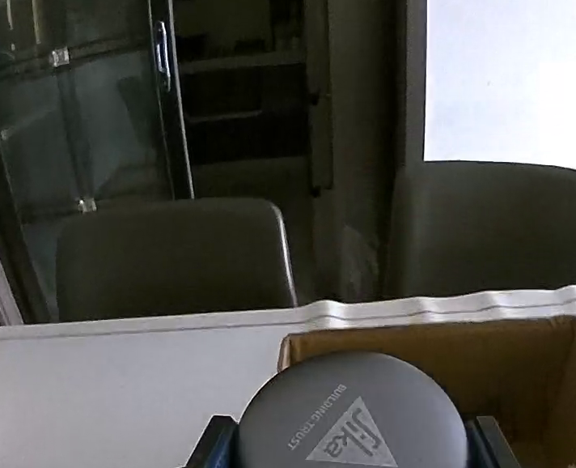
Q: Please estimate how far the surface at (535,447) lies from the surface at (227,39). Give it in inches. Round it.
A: About 121 in apart.
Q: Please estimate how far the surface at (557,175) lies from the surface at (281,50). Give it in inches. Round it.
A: About 101 in apart.
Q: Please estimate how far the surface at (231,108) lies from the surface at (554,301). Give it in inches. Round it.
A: About 112 in apart.
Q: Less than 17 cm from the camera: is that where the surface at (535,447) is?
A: no
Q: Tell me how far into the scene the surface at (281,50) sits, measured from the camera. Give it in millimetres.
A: 3049 mm, roughly.
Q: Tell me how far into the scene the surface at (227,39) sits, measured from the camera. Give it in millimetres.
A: 3026 mm.
